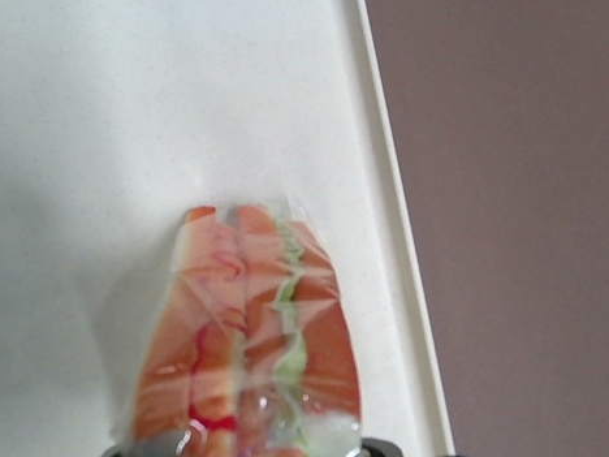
Aligning the TCP with the tray at (x=68, y=82) requires a shift to the left.
The displacement from the fingertips to the sandwich at (x=245, y=343) in the end-effector frame is 0.1 centimeters left, 3.6 centimeters up and 4.1 centimeters back.
Only counting the approach direction, the tray at (x=68, y=82) is forward of the fingertip plane by 3.8 centimeters.
